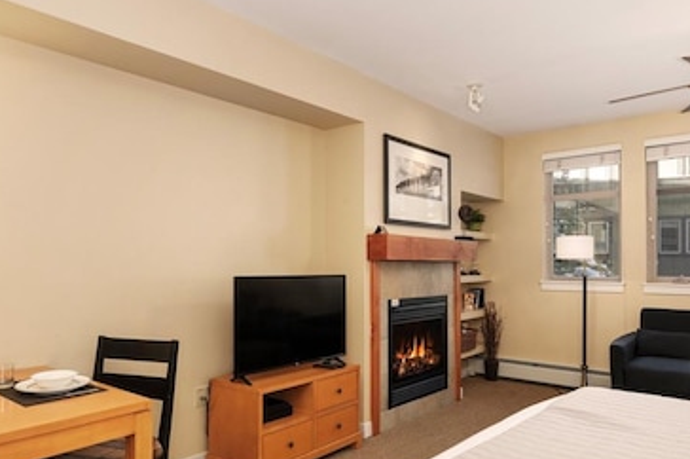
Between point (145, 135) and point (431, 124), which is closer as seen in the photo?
point (145, 135)

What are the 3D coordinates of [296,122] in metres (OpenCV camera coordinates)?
(-0.36, -0.79, 3.99)

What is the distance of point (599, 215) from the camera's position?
5.35 m

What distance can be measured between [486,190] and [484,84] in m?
1.59

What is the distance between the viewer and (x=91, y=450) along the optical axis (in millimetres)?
2245

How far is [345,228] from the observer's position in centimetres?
399

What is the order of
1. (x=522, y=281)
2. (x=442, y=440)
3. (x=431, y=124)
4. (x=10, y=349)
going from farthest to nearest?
(x=522, y=281) > (x=431, y=124) > (x=442, y=440) > (x=10, y=349)

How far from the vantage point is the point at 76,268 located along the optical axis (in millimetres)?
2739

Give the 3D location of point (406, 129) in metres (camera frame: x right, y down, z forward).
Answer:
(0.50, -0.81, 4.40)

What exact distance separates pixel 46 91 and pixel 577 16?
287cm

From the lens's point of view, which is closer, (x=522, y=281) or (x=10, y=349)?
(x=10, y=349)

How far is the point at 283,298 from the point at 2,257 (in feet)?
4.97

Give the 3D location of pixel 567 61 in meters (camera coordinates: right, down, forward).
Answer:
(1.54, -1.15, 3.72)

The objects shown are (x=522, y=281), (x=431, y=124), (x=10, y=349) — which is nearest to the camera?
(x=10, y=349)

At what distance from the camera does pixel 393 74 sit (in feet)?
13.1

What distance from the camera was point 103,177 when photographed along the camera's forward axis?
2.86 metres

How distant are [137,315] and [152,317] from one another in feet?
0.31

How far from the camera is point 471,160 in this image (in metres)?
5.32

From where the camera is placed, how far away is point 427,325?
4618 mm

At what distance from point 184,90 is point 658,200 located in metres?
4.32

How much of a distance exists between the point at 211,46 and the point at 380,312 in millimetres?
2183

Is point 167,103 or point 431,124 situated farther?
point 431,124

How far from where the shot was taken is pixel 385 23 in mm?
3158
